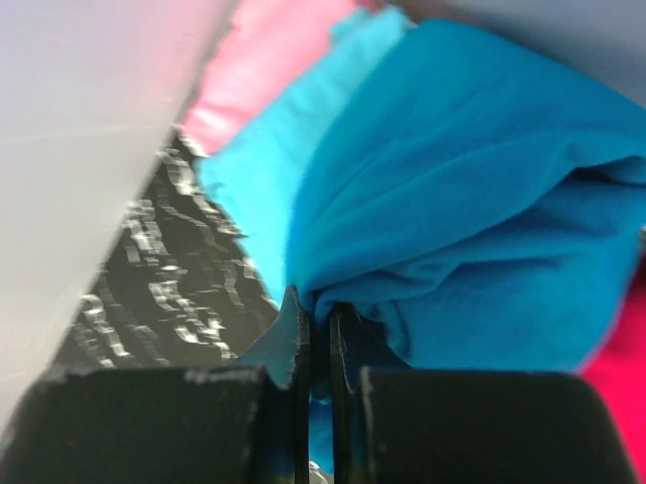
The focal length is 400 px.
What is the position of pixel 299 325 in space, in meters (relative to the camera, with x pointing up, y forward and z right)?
(-0.021, 0.105, -0.007)

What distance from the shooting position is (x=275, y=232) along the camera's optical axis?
0.25m

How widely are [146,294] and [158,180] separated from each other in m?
0.12

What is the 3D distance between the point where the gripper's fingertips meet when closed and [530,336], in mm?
86

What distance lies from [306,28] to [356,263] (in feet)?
0.64

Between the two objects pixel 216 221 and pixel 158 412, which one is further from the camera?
pixel 216 221

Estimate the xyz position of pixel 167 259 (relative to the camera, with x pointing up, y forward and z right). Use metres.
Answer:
(-0.013, 0.394, -0.160)

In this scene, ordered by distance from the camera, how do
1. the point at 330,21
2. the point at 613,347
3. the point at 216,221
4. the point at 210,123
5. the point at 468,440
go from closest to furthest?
the point at 468,440
the point at 613,347
the point at 330,21
the point at 210,123
the point at 216,221

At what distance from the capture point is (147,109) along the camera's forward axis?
33.1 cm

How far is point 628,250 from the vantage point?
16.3 centimetres

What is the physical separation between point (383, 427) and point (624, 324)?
19.7 centimetres

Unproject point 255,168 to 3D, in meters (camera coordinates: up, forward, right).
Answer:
(0.048, 0.244, -0.044)

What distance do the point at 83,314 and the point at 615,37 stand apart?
54.7 centimetres

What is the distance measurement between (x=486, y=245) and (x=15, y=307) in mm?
457

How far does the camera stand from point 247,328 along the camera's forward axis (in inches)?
14.12

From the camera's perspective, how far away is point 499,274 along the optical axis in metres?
0.16

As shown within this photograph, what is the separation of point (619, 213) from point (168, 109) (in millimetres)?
338

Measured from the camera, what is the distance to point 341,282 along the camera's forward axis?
12.6 cm

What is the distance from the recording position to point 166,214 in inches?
15.18

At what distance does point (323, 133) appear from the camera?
8.53 inches

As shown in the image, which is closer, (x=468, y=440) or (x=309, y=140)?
(x=468, y=440)

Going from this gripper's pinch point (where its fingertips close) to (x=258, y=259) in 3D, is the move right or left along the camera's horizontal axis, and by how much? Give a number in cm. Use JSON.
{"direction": "left", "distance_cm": 4.7}

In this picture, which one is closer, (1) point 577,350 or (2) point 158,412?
(2) point 158,412

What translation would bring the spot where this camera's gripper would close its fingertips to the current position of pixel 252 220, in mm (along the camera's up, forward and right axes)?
(37, 112, -47)

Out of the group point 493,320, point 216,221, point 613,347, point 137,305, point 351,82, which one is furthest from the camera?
point 137,305

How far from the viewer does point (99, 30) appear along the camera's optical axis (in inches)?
10.03

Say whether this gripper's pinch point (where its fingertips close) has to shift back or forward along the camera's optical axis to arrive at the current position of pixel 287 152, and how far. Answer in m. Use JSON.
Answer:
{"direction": "forward", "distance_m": 0.081}
